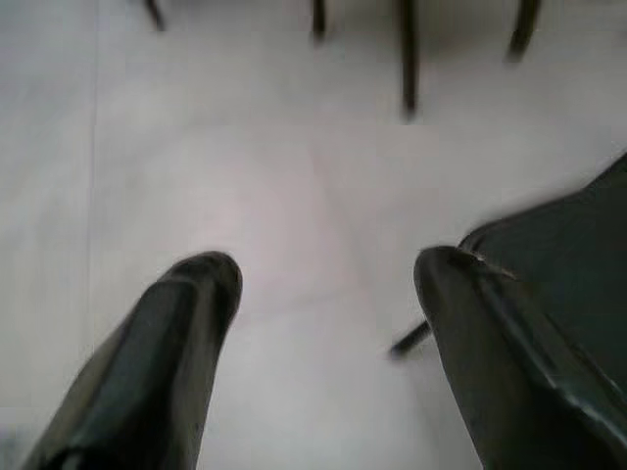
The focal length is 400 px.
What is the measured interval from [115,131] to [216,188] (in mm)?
380

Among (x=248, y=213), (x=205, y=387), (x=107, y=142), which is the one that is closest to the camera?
(x=205, y=387)

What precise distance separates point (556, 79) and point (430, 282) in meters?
0.938

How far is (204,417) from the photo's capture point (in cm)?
8.0

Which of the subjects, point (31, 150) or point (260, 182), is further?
point (31, 150)

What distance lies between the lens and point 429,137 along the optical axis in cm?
82.4

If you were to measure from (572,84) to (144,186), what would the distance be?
3.082ft

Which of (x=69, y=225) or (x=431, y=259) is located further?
(x=69, y=225)

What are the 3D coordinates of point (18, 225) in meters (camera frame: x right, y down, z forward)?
(-0.683, -0.011, 0.912)

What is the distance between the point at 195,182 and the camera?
0.855 metres

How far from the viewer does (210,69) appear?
1049 millimetres

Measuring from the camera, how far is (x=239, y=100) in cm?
95.1

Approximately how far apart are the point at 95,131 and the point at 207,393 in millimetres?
1133

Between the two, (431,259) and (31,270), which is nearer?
(431,259)

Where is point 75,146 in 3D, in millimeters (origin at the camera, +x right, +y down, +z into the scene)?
(-612, -216, 1015)

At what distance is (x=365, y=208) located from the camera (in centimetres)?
79.2

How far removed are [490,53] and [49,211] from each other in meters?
1.062

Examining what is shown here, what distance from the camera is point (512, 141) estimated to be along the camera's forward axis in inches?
31.62

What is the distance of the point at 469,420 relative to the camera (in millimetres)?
81

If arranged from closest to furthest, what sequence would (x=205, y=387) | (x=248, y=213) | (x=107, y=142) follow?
(x=205, y=387)
(x=248, y=213)
(x=107, y=142)

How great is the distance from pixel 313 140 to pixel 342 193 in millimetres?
138

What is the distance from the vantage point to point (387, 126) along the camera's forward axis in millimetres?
839

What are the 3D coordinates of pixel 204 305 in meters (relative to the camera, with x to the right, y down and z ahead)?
(-0.021, 0.014, 0.076)
